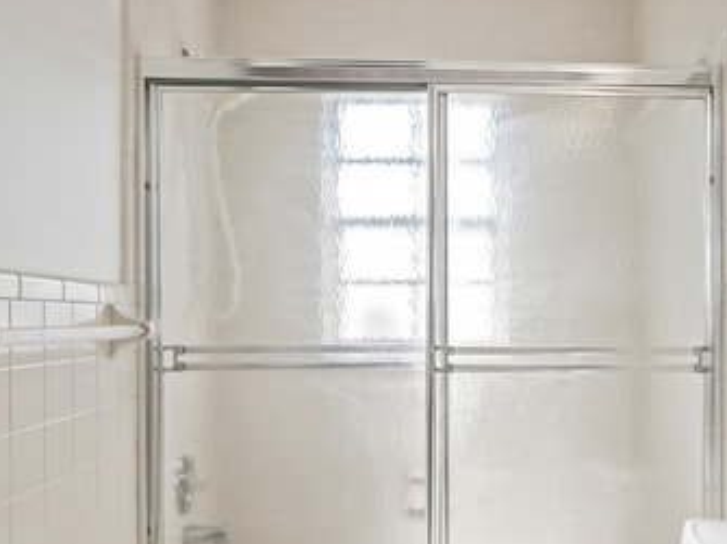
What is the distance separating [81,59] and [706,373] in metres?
1.62

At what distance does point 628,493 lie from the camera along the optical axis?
6.14 ft

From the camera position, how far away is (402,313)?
194cm

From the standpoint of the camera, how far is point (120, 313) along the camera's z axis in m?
1.64

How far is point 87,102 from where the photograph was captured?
1.70 meters

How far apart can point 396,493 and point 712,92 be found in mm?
1305

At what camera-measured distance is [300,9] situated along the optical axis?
2699mm

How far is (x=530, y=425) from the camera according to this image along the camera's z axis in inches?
74.8

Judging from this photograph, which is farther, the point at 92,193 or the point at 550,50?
the point at 550,50

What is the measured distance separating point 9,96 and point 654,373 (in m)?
1.53

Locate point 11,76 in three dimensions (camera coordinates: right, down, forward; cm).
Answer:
(-58, -32, 136)

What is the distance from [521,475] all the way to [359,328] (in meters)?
0.56

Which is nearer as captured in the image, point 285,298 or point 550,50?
point 285,298

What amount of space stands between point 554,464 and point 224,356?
879 mm

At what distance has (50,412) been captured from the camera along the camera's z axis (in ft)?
4.76

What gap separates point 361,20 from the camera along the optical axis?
2689mm

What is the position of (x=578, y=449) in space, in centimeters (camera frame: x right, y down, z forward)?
(55, 45, 189)

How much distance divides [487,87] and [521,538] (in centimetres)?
114

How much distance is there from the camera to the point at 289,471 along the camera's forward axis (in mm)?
1944

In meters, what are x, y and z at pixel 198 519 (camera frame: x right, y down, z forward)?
(-0.41, 0.63, 1.96)

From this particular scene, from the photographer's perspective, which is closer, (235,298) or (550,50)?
(235,298)
